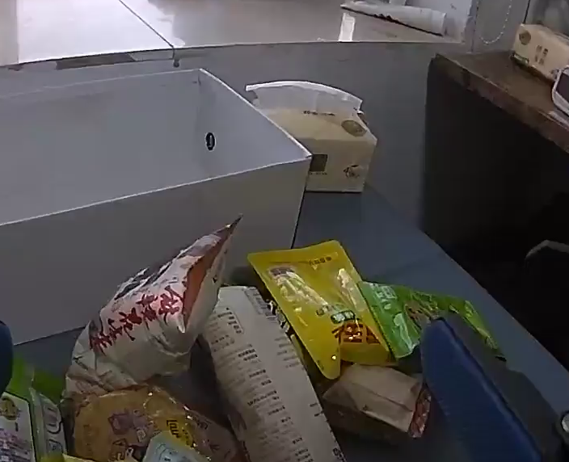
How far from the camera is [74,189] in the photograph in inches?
20.14

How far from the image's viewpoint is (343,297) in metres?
0.383

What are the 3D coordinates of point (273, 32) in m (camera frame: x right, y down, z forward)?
(-0.011, -0.279, 0.665)

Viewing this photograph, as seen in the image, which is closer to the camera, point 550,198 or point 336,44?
point 336,44

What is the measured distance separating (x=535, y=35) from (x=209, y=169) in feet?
2.123

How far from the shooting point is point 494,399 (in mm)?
87

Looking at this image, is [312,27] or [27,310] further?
[312,27]

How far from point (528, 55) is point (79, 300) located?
834 mm

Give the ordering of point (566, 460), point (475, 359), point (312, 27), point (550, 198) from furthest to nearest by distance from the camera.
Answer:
point (550, 198) > point (312, 27) > point (475, 359) > point (566, 460)

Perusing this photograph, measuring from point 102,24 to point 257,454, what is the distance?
0.570 meters

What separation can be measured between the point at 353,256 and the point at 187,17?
1.408 feet

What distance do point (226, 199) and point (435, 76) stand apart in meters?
0.607

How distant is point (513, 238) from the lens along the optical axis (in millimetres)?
1433

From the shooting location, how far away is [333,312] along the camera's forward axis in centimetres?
35.6

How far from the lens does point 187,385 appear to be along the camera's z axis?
360 millimetres

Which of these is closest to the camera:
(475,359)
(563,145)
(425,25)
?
(475,359)

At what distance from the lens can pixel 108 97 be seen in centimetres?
48.5

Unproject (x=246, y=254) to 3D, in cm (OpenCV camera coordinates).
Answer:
(-3.3, 2.1, 44.2)

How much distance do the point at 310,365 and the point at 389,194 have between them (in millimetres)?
675

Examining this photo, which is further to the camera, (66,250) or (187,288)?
(66,250)

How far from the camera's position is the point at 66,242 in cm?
31.9

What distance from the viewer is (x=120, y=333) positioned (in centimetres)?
25.7

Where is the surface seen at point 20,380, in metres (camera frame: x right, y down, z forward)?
(-0.159, 0.097, 0.267)
